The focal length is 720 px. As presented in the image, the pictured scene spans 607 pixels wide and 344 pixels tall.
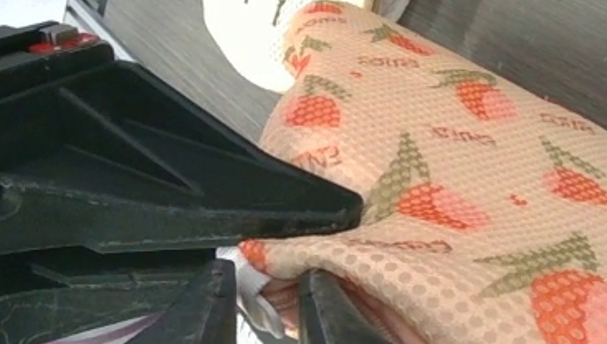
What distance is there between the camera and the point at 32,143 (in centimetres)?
16.7

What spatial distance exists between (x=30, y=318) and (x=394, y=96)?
0.114 m

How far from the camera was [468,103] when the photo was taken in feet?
0.707

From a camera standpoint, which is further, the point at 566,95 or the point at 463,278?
the point at 566,95

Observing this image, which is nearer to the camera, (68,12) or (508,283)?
(508,283)

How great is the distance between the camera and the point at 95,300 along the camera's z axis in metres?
0.160

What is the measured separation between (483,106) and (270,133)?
67 millimetres

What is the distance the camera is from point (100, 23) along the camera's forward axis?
78.2 cm

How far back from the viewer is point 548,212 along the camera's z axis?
0.177 metres

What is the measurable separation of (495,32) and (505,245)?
10.77 inches

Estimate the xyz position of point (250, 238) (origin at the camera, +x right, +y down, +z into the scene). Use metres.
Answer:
(-0.012, 0.015, 0.159)

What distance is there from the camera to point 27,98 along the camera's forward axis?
0.542 feet

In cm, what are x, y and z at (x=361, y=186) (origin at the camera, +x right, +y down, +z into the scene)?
(1.4, 0.4, 17.3)

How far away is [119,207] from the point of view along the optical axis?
0.150m

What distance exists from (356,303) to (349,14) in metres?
0.140

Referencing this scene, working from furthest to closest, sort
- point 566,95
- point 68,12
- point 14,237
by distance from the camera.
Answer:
point 68,12
point 566,95
point 14,237

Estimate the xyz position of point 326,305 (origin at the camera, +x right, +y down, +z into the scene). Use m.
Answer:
(0.004, 0.021, 0.113)

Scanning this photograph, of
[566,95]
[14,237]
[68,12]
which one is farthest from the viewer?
[68,12]

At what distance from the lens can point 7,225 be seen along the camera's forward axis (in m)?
0.145

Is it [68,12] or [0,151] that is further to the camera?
[68,12]

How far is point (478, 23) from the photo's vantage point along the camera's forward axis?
1.365ft

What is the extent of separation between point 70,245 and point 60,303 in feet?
0.046

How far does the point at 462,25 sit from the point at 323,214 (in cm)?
29.4
